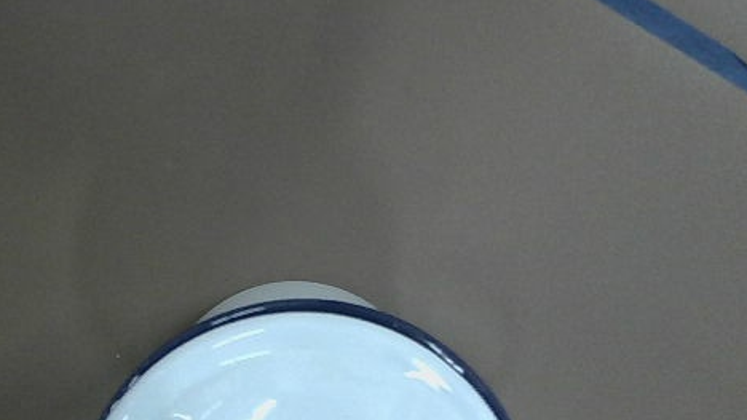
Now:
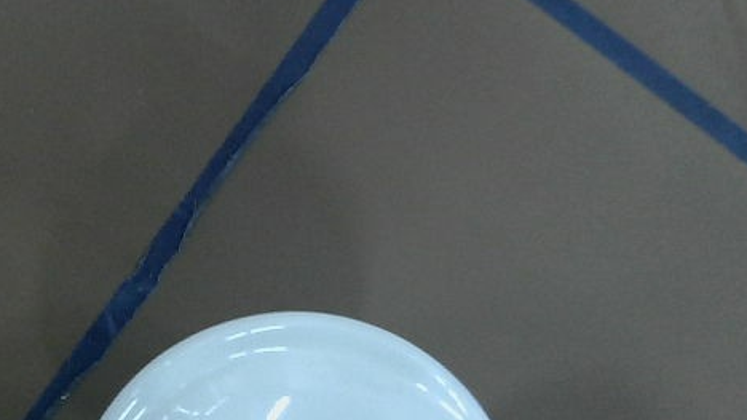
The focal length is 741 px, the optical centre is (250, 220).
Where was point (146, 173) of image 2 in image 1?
out of view
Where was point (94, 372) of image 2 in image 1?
out of view
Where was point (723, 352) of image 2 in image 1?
[379, 61]
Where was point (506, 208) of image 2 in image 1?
out of view
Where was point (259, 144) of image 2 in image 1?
out of view
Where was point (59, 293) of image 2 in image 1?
out of view
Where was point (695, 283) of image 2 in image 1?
out of view
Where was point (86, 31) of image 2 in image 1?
out of view
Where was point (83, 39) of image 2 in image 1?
out of view
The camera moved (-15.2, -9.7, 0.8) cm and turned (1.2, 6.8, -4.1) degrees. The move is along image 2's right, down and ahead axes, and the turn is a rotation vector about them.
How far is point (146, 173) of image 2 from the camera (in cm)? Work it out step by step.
Match in image 1: out of view, so can't triangulate
Depth ≈ 24.8 cm
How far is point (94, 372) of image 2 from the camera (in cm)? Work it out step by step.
Match in image 1: out of view, so can't triangulate
Depth ≈ 24.6 cm
